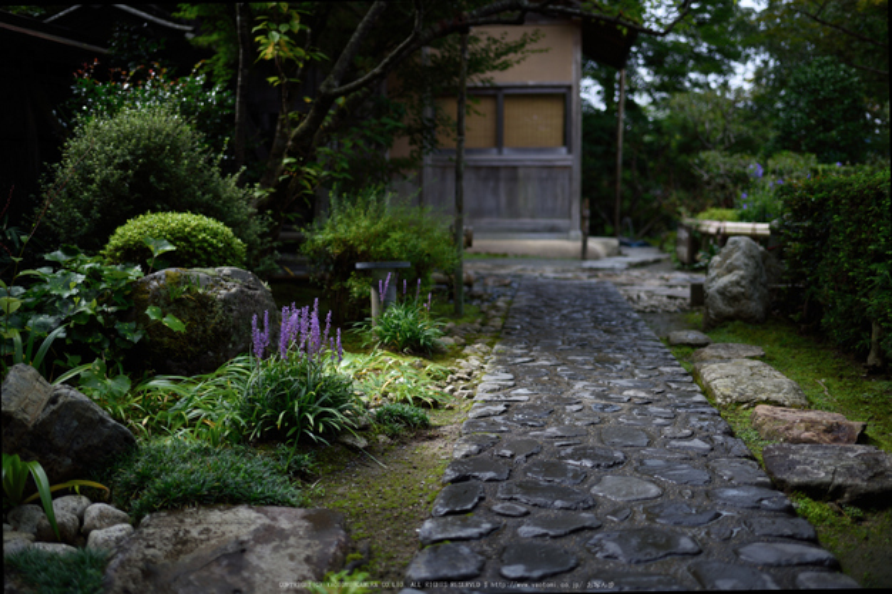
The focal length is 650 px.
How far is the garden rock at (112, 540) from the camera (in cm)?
279.9
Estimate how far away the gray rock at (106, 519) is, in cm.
295.7
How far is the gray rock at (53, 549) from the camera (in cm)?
269.4
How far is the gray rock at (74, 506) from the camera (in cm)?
303.7
